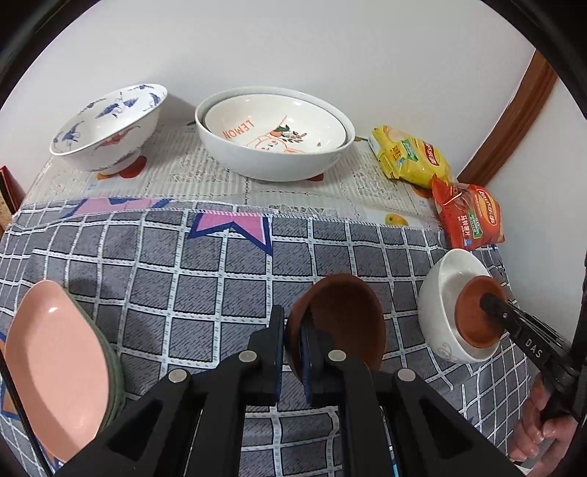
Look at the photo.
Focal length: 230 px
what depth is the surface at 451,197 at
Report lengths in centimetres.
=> That's 25.5 centimeters.
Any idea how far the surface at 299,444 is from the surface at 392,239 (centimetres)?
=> Around 23.0 centimeters, point to point.
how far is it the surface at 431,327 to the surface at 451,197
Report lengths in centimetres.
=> They're about 20.1 centimeters apart.
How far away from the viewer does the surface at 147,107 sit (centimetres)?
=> I'd estimate 23.5 centimeters.
